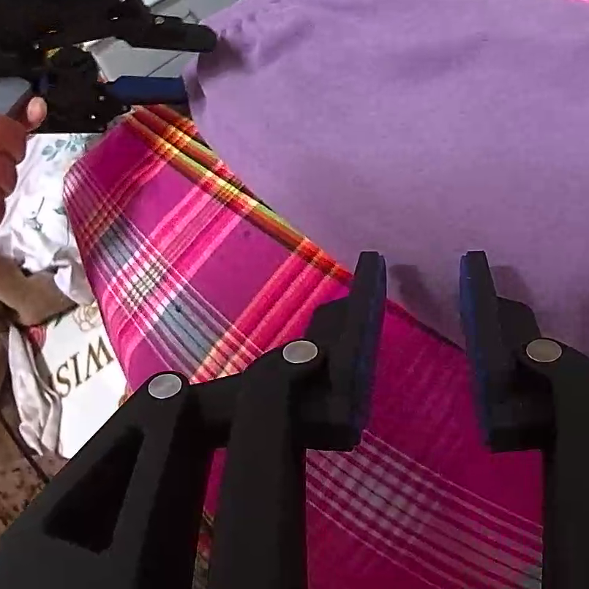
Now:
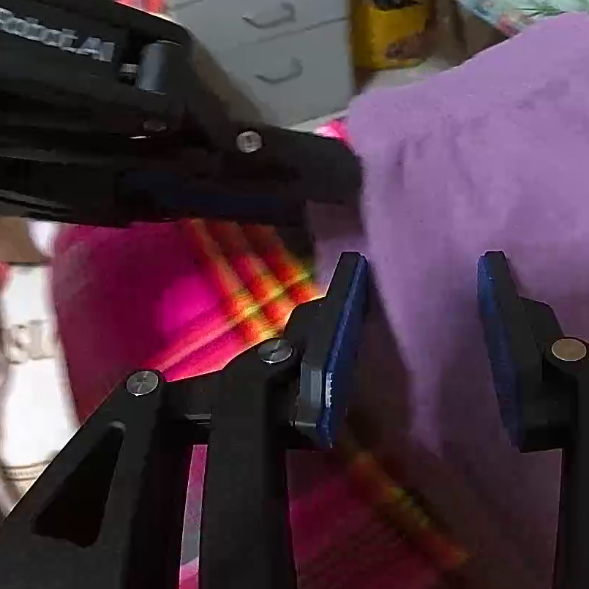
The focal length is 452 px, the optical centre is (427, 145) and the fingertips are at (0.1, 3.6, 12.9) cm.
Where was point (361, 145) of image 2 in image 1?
[216, 26]
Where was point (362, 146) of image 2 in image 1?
[216, 27]
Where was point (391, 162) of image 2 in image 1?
[234, 34]
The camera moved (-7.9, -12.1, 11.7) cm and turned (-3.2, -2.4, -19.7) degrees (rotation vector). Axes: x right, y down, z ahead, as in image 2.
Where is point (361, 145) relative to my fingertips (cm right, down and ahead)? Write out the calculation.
In image 1: (216, 26)
Lens distortion: too large to triangulate
Depth by eye ≈ 13.9 cm
Right of the camera = (x - centre x) * depth / focal length = (361 - 427) * 13.9 / 452 = -2.0 cm
Down from the camera = (y - centre y) * depth / focal length = (145 - 145) * 13.9 / 452 = 0.0 cm
From the fingertips = (right, down, depth) - fingertips = (-2.0, 0.0, 13.9) - (0.1, 3.6, 12.9) = (-2.1, -3.6, 1.0) cm
Between the fingers? no
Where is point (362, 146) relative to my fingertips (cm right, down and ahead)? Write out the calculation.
In image 1: (216, 27)
Lens distortion: too large to triangulate
Depth by eye ≈ 13.9 cm
Right of the camera = (x - centre x) * depth / focal length = (362 - 427) * 13.9 / 452 = -2.0 cm
Down from the camera = (y - centre y) * depth / focal length = (146 - 145) * 13.9 / 452 = 0.0 cm
From the fingertips = (right, down, depth) - fingertips = (-2.0, 0.0, 13.9) - (0.1, 3.6, 12.9) = (-2.1, -3.6, 1.0) cm
Between the fingers? no
